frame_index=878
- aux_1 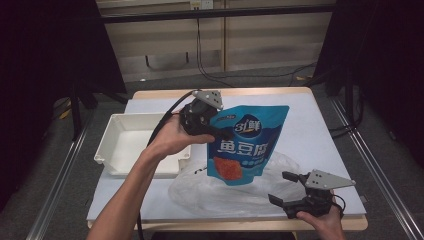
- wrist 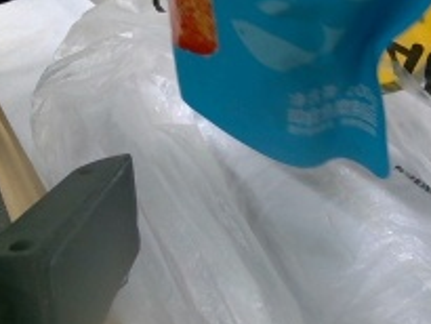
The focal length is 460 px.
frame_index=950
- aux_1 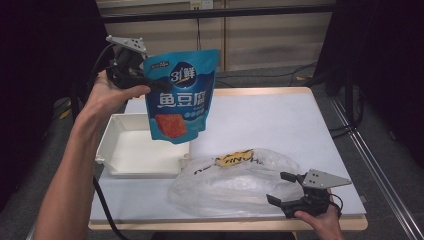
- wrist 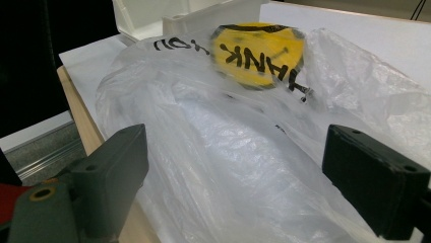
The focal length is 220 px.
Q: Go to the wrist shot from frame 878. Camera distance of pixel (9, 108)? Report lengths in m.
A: 0.367
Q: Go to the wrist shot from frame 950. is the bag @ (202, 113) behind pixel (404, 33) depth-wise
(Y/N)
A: N.
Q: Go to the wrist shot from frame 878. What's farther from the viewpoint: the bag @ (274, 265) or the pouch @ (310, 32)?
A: bag
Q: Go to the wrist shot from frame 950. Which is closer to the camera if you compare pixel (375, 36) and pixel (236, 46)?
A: pixel (236, 46)
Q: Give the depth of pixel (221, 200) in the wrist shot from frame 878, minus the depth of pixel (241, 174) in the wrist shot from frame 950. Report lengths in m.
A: 0.044
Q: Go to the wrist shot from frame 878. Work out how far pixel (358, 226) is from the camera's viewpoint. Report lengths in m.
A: 0.209
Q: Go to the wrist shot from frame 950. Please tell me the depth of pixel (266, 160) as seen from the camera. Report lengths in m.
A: 0.203
